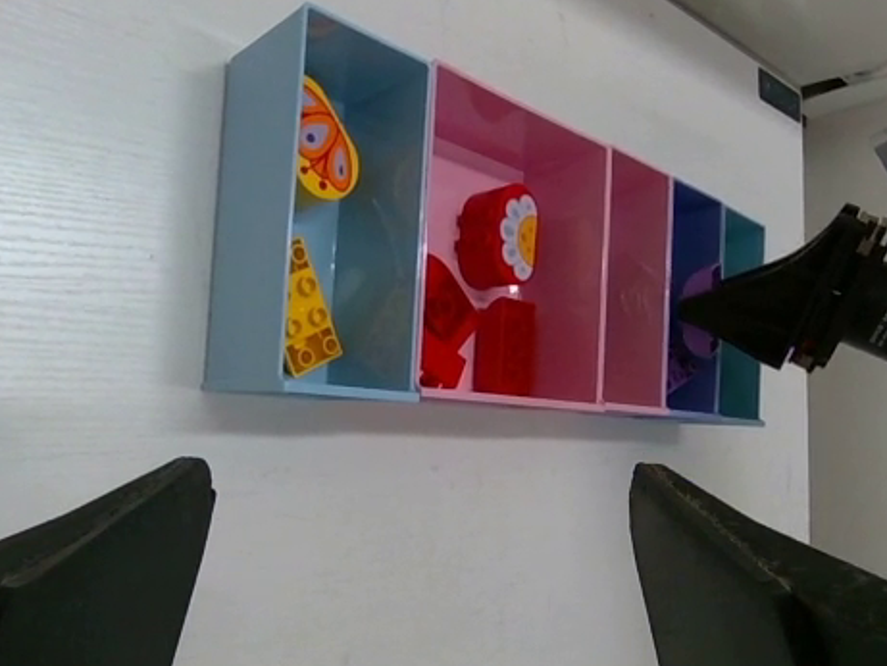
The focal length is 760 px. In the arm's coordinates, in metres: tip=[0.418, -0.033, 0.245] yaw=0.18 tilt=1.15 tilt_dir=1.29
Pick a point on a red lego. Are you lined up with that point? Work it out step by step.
Red lego: pixel (506, 324)
Where the gripper would land if lowered straight down: (46, 464)
Offset right in the picture ≈ 0.254 m
Offset up in the picture ≈ 0.086 m
Picture right, in the arm's axes = (cos(yaw), sin(yaw)) = (cos(0.18), sin(0.18)) = (0.984, 0.179)
Picture up, in the arm's axes = (-sin(yaw), cos(yaw)) = (-0.179, 0.984)
Move = offset right × picture right + offset up × picture up = 0.254 × (0.984, 0.179) + 0.086 × (-0.179, 0.984) = (0.235, 0.130) m
Target = tip + move = (0.418, -0.033) + (0.235, 0.130) = (0.653, 0.097) m
Distance to move = √(0.235² + 0.130²) = 0.269 m
Lined up (within 0.02 m)? 0.269 ≥ 0.02, so no
